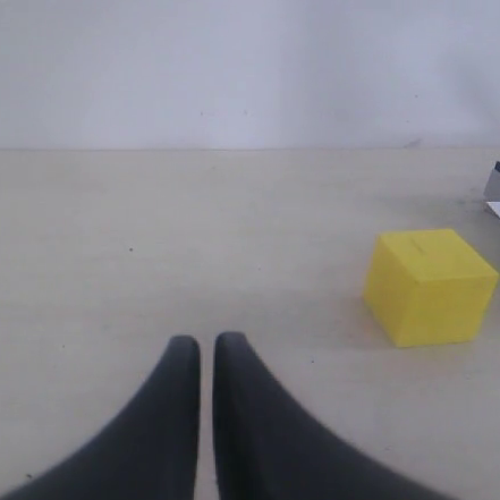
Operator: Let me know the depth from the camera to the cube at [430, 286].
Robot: approximately 365 mm
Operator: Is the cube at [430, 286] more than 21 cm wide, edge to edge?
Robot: nope
